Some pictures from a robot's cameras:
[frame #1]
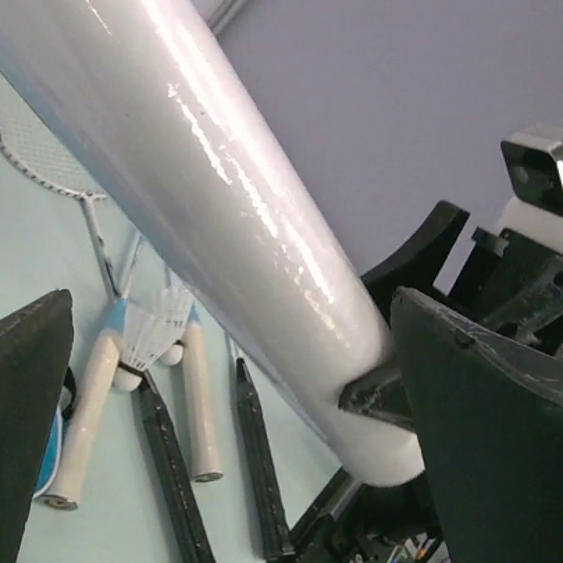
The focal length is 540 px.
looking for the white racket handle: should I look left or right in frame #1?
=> left
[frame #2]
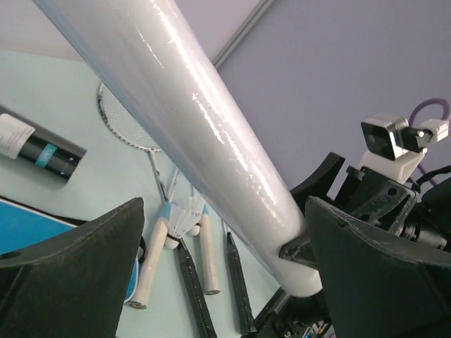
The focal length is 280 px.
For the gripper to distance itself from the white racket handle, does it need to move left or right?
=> right
